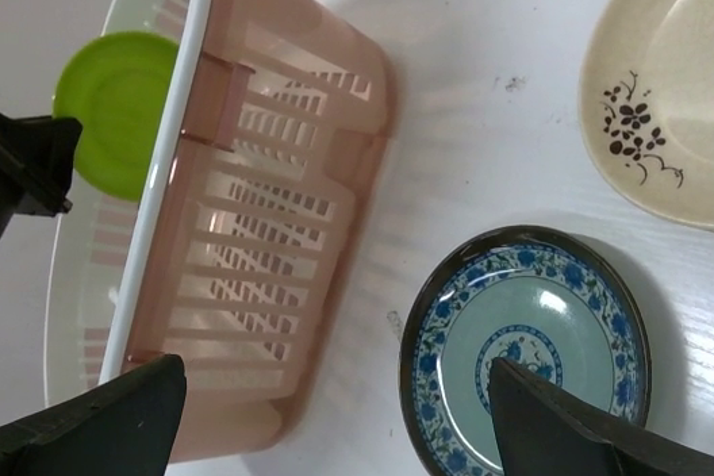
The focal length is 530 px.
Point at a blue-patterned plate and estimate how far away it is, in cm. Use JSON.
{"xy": [528, 296], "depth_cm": 28.0}
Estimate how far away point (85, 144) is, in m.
0.472
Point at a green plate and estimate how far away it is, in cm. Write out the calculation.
Location: (114, 87)
Edge pixels: (89, 182), (126, 32)
Apparent span = sqrt((126 - 89)^2 + (182 - 32)^2) = 154 px
Real span: about 13.4 cm
Distance from the camera = focal length * real span / apparent span = 530 * 13.4 / 154 = 46.1 cm
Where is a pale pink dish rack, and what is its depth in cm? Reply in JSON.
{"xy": [254, 208], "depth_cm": 33.9}
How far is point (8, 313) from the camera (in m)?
0.733
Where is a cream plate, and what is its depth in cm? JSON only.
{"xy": [678, 80], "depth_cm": 23.3}
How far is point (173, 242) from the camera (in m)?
0.306
